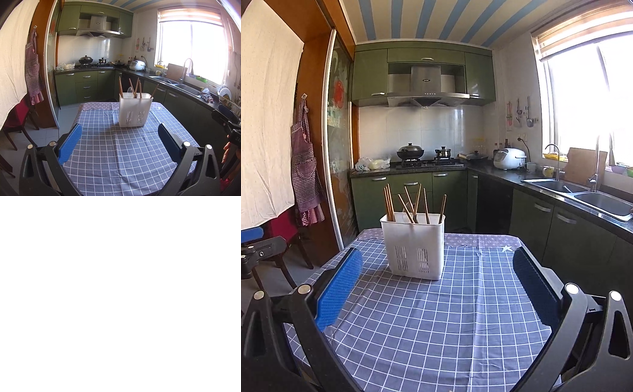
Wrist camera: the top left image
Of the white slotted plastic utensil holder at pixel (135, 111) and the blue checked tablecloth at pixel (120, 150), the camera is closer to the blue checked tablecloth.
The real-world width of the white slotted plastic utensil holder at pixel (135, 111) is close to 14.1 centimetres.
